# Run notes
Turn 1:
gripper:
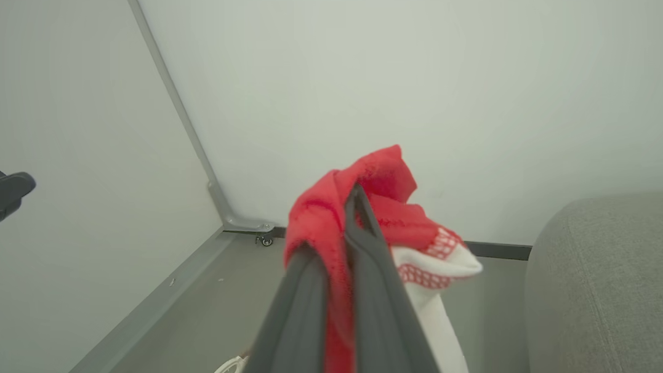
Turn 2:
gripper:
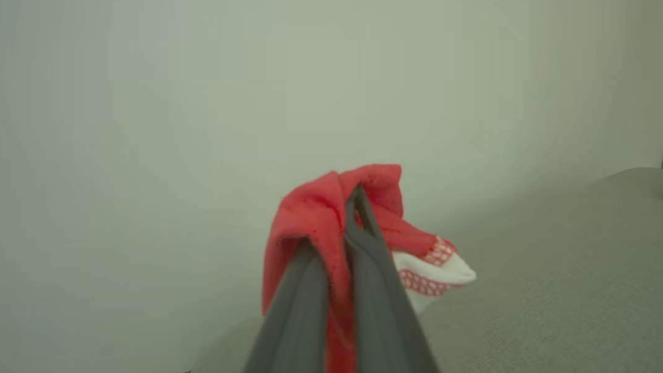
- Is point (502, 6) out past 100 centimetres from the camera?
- No
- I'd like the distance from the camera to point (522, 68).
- Around 74.4 centimetres
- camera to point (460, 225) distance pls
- Around 87.1 centimetres
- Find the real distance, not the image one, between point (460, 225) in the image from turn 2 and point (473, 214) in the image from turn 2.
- Around 4.9 centimetres
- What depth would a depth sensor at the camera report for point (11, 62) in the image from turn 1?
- Around 59.4 centimetres
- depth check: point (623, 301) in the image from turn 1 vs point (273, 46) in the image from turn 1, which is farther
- Point (273, 46) in the image from turn 1
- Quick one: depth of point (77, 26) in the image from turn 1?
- Around 70.4 centimetres
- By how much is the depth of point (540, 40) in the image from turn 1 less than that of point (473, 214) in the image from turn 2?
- 33.5 centimetres
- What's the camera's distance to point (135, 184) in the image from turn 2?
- Around 52.3 centimetres
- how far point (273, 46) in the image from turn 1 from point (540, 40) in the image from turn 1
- Around 56.8 centimetres
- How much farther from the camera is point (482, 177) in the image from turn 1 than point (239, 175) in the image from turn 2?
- 13.2 centimetres
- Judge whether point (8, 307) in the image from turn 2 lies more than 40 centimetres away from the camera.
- Yes
